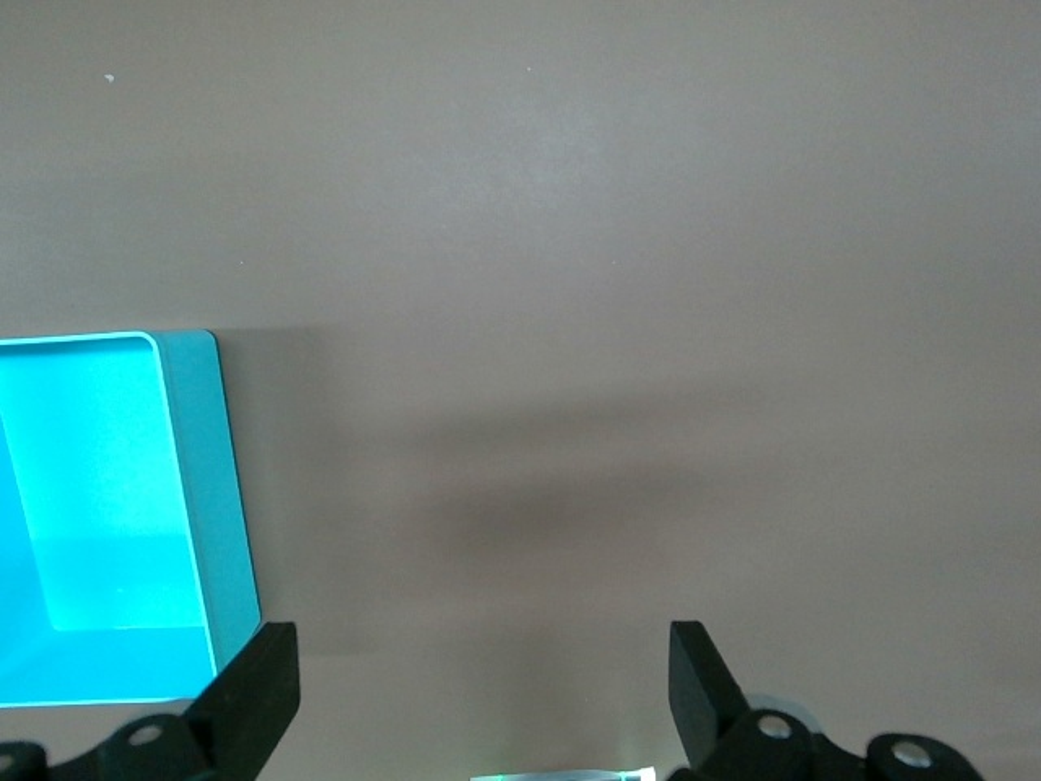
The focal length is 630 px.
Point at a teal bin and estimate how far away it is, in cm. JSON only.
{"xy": [127, 586], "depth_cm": 62.7}
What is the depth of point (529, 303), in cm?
55.5
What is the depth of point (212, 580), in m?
0.533
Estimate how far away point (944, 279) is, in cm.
53.8
